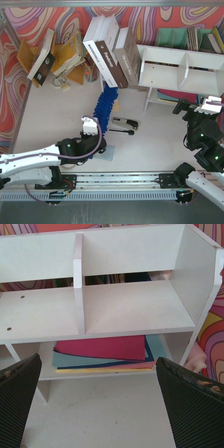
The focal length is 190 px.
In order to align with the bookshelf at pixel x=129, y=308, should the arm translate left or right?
right

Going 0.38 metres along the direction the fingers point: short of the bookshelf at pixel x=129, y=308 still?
No.

